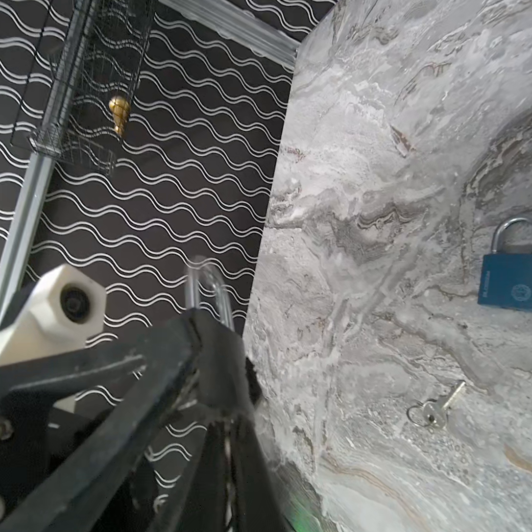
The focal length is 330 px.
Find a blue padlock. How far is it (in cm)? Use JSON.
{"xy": [516, 275], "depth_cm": 21.5}
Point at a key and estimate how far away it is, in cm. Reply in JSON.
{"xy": [434, 407], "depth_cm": 25.4}
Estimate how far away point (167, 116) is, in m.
0.622
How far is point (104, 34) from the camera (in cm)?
58.6
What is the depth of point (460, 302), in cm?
25.6
